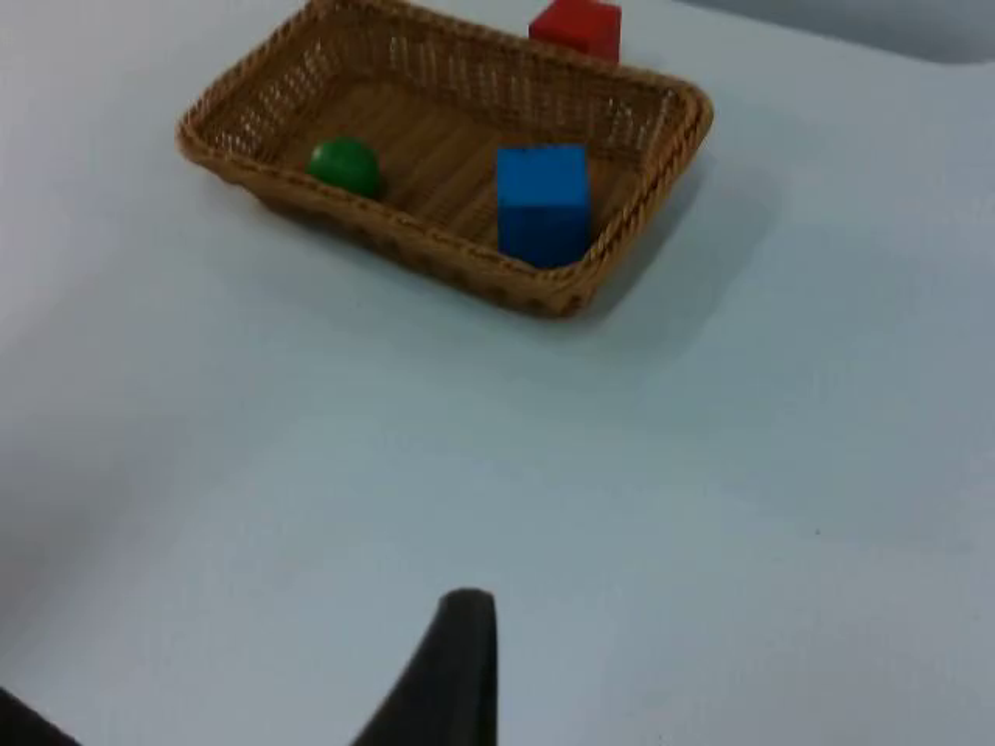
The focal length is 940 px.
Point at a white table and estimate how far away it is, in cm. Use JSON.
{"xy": [747, 468], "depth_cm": 46.5}
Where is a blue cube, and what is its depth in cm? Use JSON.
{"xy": [543, 204], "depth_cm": 50.9}
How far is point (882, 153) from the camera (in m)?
0.622
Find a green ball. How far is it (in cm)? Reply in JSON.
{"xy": [344, 163], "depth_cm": 56.3}
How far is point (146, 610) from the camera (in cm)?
43.2
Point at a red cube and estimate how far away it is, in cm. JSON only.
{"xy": [576, 25], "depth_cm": 65.5}
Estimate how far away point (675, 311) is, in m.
0.537
